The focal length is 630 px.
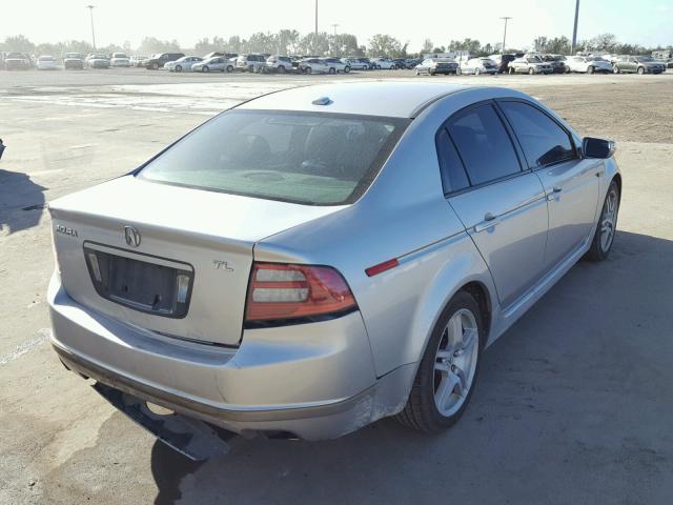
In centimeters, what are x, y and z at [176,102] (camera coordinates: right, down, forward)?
(-563, -526, 2223)

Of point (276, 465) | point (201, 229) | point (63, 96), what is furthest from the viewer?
point (63, 96)

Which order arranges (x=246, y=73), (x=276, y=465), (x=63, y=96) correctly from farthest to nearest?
(x=246, y=73)
(x=63, y=96)
(x=276, y=465)

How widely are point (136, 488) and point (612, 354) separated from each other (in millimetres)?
2924

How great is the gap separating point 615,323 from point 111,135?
1232cm

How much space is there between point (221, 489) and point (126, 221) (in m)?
1.27

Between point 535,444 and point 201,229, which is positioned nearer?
point 201,229

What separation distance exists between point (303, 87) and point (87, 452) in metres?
2.59

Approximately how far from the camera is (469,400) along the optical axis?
3424 millimetres

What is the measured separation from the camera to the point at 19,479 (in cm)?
293

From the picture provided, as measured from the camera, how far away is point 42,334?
4.41m

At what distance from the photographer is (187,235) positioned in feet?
8.19

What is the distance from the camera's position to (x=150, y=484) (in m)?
2.89

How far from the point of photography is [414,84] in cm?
393

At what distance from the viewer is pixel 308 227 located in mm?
2523

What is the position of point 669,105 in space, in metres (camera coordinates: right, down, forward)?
(10.53, -4.64, 20.03)

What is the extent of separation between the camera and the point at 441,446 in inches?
123

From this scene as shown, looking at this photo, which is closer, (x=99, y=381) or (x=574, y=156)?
(x=99, y=381)

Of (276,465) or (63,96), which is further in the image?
(63,96)

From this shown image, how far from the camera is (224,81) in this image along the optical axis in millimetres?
39531

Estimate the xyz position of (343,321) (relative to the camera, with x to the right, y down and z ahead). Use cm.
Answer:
(3, 26, 243)

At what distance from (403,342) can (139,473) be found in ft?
4.58

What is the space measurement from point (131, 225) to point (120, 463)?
1207 mm
